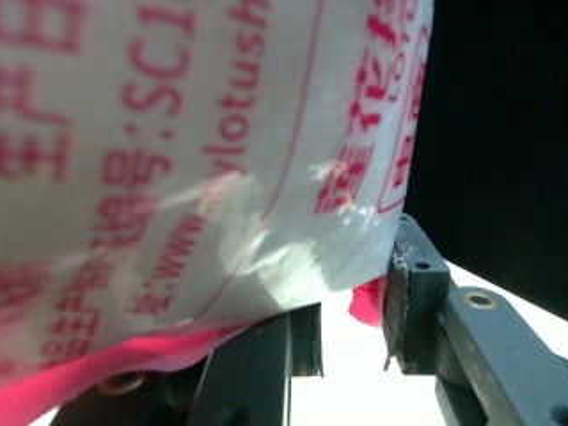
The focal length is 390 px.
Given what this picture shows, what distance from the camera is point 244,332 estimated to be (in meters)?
0.065

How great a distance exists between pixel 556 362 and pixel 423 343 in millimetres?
28

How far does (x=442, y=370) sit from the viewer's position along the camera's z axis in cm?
7.5

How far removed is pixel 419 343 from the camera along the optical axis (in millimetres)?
80

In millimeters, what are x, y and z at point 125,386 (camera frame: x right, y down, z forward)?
(-23, 25, 58)

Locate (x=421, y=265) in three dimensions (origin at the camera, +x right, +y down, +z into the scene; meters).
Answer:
(0.029, 0.011, 0.078)

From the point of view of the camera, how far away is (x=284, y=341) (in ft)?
0.206

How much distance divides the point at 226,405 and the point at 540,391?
4.3 cm

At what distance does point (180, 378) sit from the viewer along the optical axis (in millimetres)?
62

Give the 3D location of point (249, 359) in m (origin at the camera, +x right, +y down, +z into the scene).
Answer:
(-0.005, 0.022, 0.059)

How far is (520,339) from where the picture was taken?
0.061m

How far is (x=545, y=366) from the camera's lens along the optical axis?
5.4 centimetres

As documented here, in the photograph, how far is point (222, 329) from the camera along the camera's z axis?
6.4 centimetres

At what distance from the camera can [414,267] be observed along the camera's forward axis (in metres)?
0.076
